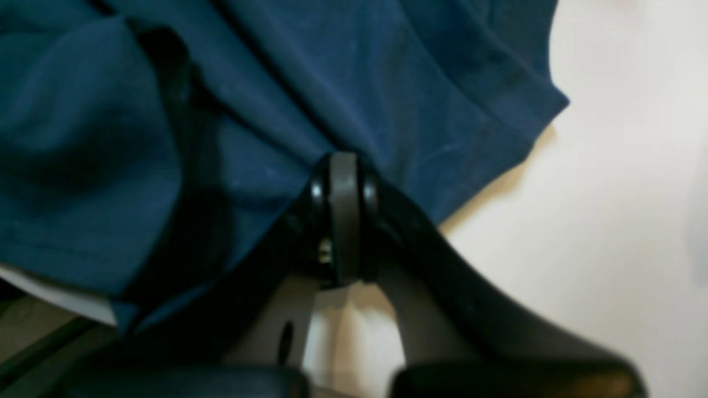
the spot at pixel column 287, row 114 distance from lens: 10.8 centimeters.
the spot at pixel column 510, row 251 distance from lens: 12.1 centimeters.
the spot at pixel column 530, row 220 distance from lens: 12.1 centimeters.
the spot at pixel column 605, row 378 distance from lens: 3.6 centimeters.
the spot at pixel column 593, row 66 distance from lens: 11.7 centimeters.
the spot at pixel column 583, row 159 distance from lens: 12.0 centimeters.
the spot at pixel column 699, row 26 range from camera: 12.0 centimeters.
